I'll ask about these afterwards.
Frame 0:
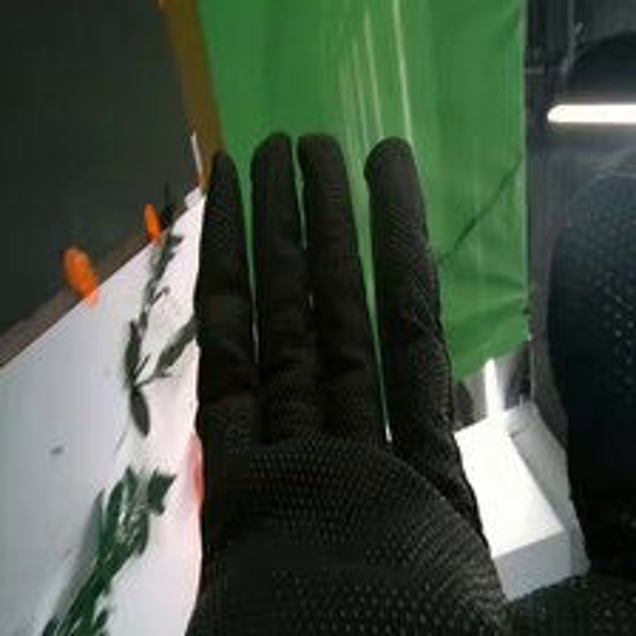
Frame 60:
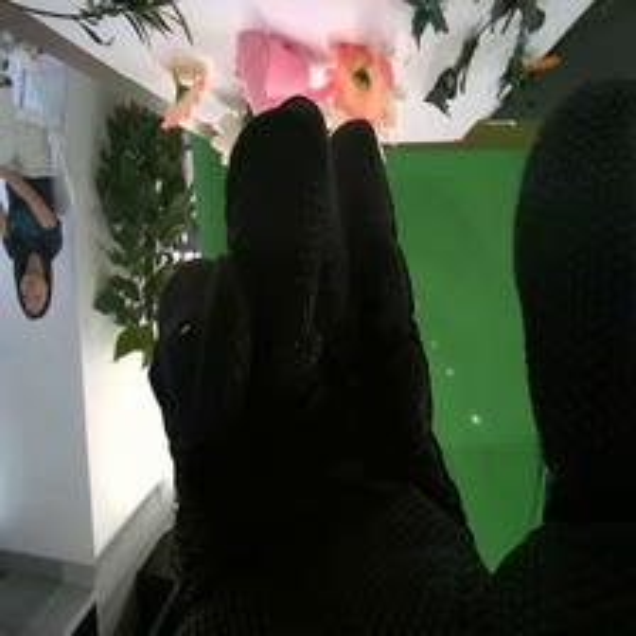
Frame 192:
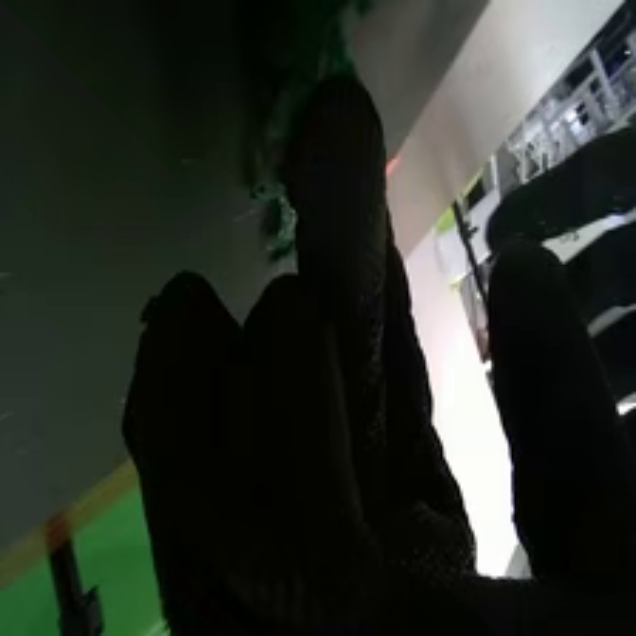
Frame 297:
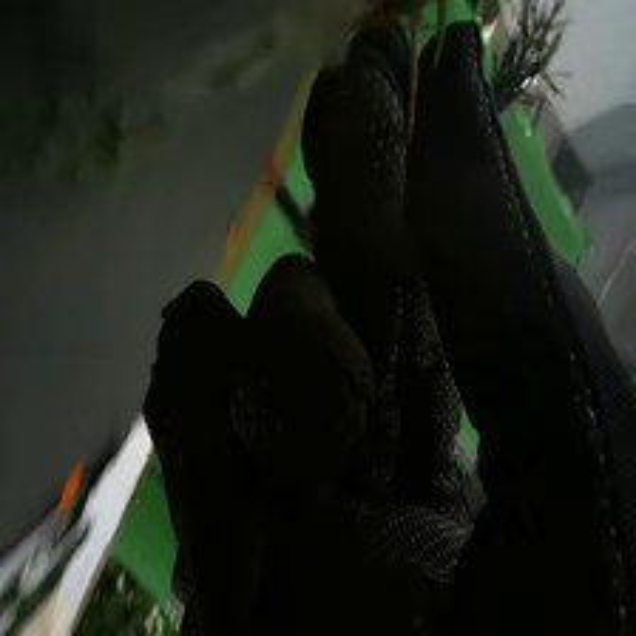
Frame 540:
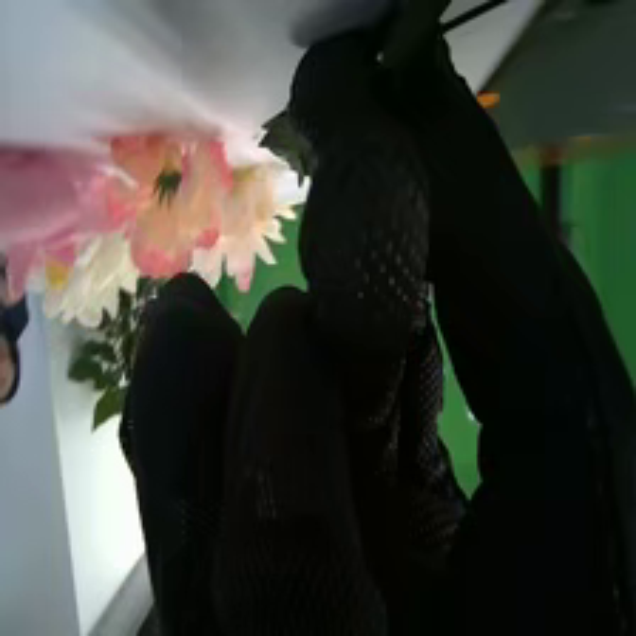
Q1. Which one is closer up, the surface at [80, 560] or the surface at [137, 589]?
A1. The surface at [80, 560].

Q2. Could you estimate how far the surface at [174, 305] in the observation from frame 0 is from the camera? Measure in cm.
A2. Approx. 28.7 cm.

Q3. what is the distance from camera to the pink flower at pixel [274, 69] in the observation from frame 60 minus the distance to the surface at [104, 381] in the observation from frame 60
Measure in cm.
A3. Approx. -257.0 cm.

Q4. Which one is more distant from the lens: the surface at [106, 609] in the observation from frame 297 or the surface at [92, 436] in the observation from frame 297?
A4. The surface at [106, 609] in the observation from frame 297.

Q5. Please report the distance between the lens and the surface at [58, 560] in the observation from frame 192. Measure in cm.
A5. Approx. 36.0 cm.

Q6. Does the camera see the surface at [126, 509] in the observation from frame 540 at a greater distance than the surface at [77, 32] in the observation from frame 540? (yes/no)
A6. Yes.

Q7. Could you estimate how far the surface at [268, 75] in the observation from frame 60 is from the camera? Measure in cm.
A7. Approx. 19.3 cm.

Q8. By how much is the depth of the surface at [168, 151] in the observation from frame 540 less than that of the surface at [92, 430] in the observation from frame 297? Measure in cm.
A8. 10.4 cm.

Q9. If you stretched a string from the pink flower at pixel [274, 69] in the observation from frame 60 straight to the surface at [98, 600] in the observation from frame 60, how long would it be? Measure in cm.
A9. Approx. 353.7 cm.

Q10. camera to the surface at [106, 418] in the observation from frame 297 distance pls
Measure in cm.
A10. Approx. 23.8 cm.

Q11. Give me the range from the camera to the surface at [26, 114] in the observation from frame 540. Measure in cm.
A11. Approx. 9.5 cm.

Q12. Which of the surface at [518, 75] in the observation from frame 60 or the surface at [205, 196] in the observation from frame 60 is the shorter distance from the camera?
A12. The surface at [518, 75] in the observation from frame 60.

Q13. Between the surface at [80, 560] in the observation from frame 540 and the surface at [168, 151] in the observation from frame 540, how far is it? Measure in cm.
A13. Approx. 332.2 cm.

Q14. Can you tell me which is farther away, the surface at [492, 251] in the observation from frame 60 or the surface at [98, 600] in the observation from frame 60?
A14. The surface at [98, 600] in the observation from frame 60.

